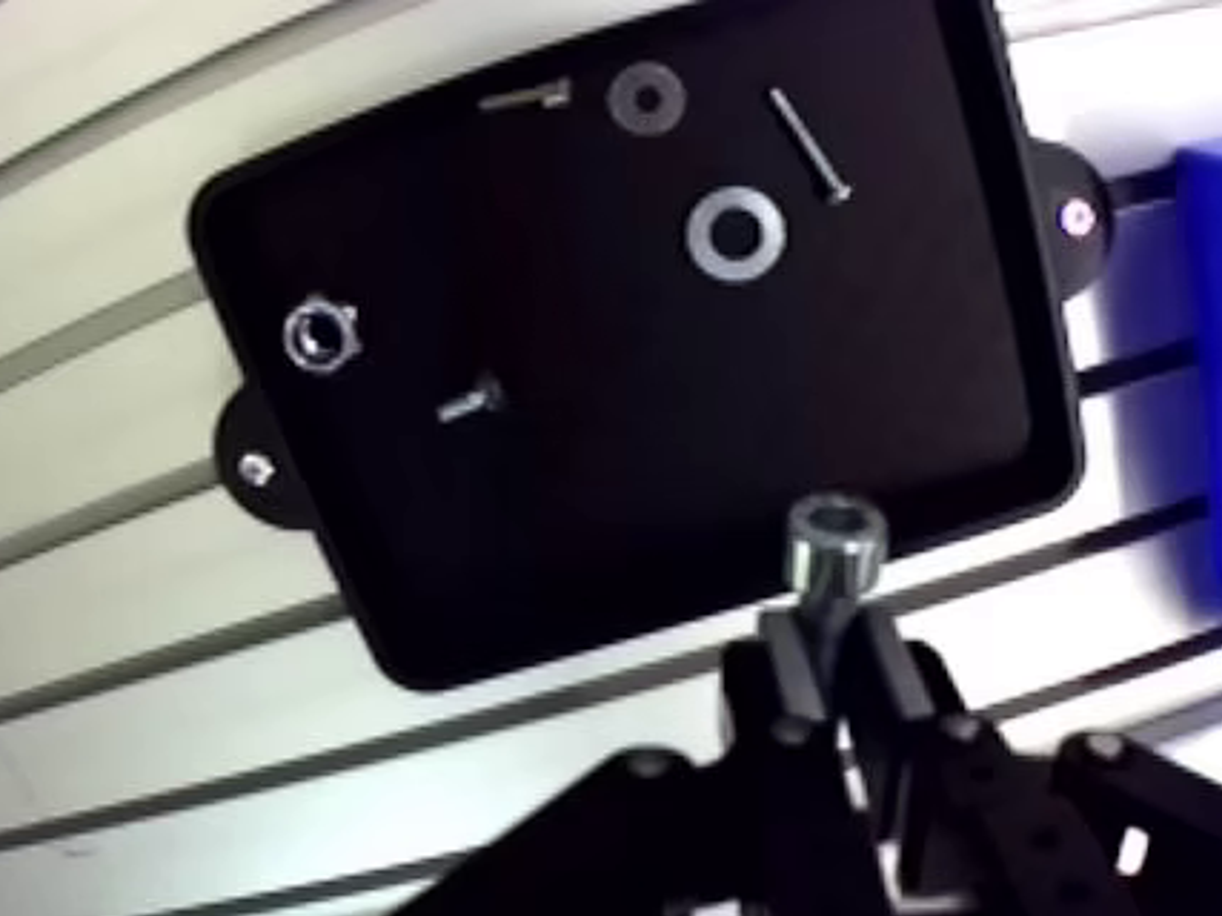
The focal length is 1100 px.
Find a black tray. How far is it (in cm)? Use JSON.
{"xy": [548, 525], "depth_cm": 29.1}
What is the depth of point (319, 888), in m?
0.360
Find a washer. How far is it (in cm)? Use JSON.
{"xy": [736, 198], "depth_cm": 25.4}
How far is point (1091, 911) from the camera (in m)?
0.093
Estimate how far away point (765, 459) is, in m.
0.285
